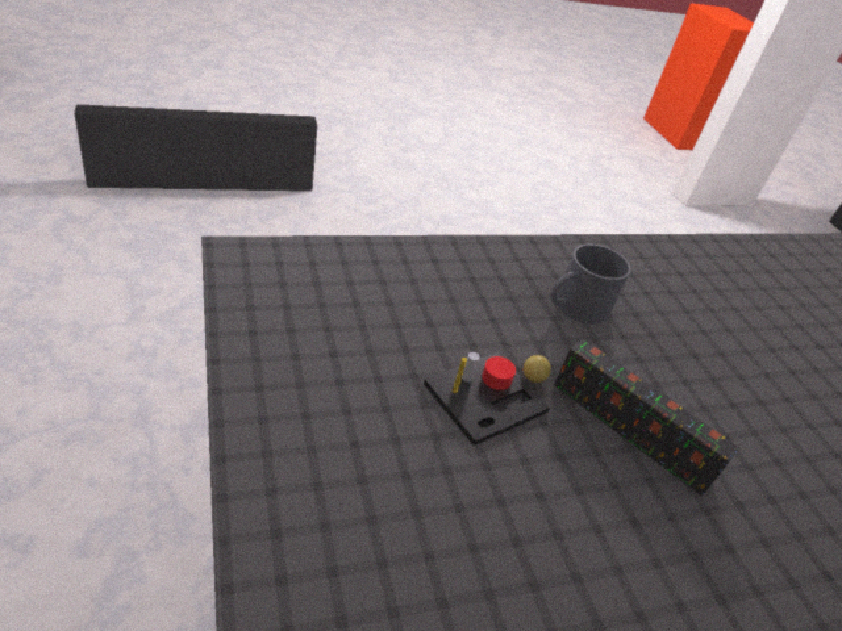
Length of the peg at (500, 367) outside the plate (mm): 21 millimeters
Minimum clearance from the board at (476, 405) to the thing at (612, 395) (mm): 41 millimeters
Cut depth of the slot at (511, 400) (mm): 7 millimeters
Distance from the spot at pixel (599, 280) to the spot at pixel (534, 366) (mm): 185 millimeters
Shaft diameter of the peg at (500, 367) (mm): 41 millimeters
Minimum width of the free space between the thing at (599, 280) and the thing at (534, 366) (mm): 125 millimeters
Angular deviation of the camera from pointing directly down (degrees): 50°
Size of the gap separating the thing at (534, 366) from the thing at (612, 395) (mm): 11 millimeters
